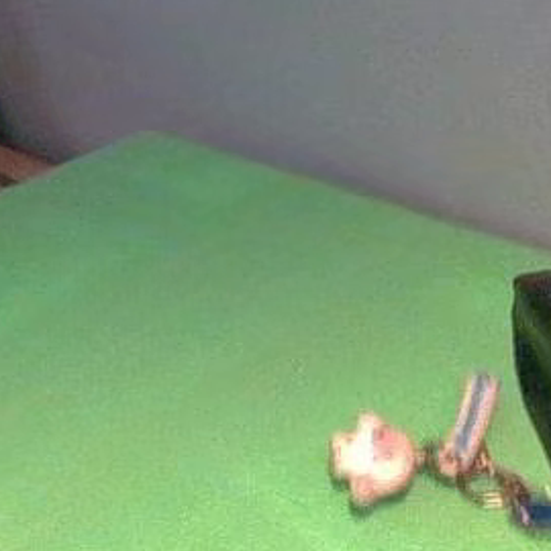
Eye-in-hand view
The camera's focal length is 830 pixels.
<question>Is the small pink charm narrow enough to fit between fingers with a 2 cm opening?</question>
<answer>No.</answer>
<question>Picture the camera frozen in place: which way must the small pink charm move to reach the horizontal centre of the image?</question>
<answer>Left.</answer>
